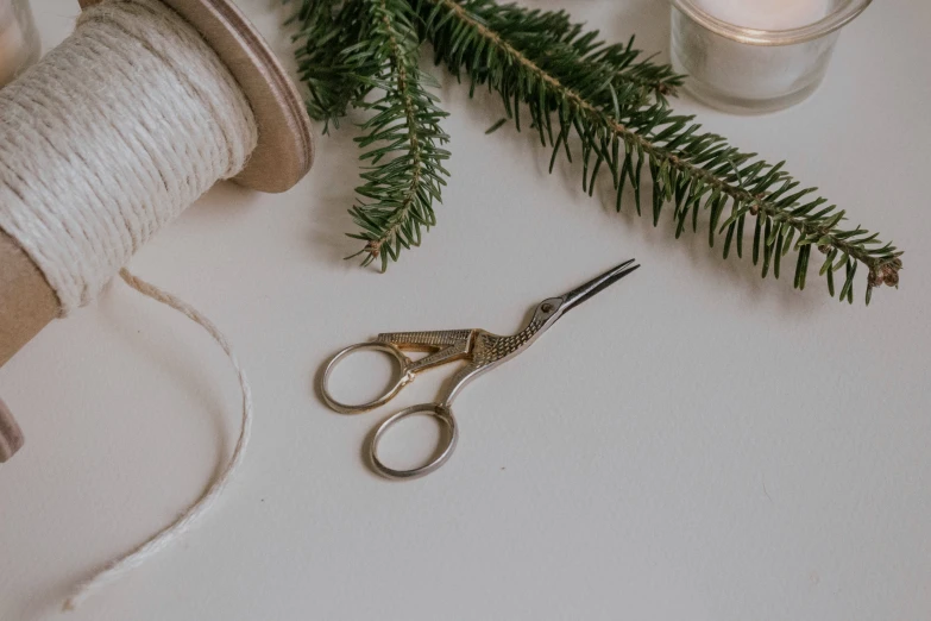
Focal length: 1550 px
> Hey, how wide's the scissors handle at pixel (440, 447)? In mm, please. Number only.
25
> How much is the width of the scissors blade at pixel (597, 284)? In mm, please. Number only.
4
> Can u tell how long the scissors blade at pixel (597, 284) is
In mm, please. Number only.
24
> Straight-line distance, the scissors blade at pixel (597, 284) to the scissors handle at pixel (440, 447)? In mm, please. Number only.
64
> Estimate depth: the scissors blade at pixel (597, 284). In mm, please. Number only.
428
